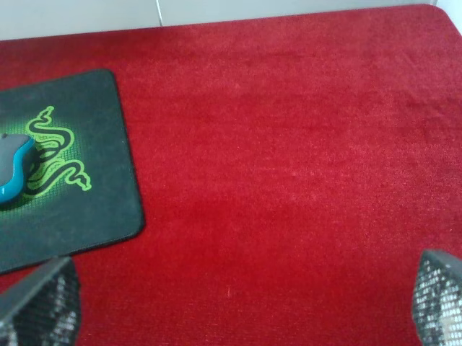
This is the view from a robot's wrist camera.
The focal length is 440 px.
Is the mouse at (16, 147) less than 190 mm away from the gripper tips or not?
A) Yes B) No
B) No
